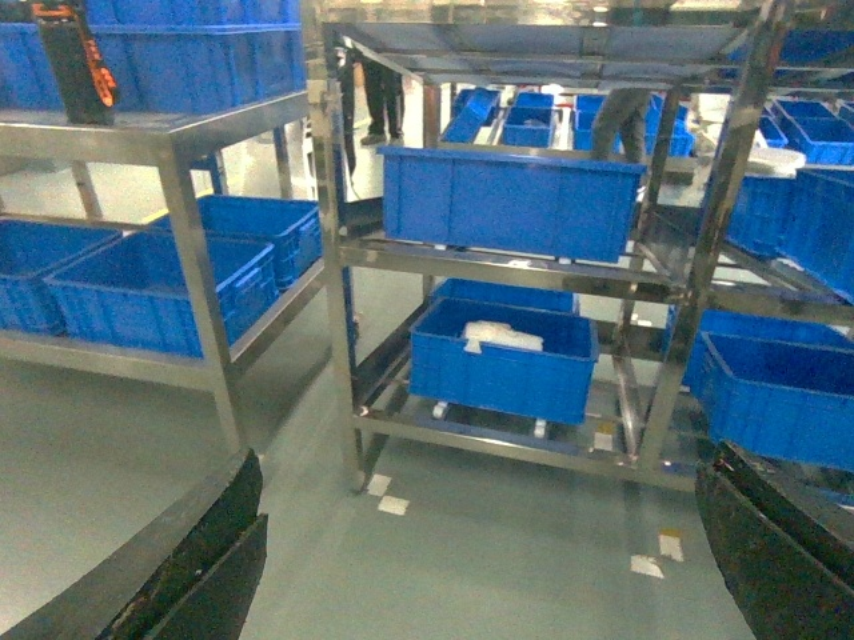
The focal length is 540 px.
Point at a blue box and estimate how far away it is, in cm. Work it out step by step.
Position in the image: (543, 386)
Opposite edges: (412, 342), (591, 373)
Span in pixels = √((591 - 412)² + (373 - 342)²) = 182 px
Real span ≈ 40.5 cm
Depth = focal length · real span / span in pixels = 540 · 40.5 / 182 = 120.2 cm
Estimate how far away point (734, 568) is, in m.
0.093
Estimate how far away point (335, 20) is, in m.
0.850
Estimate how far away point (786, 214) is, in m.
1.085
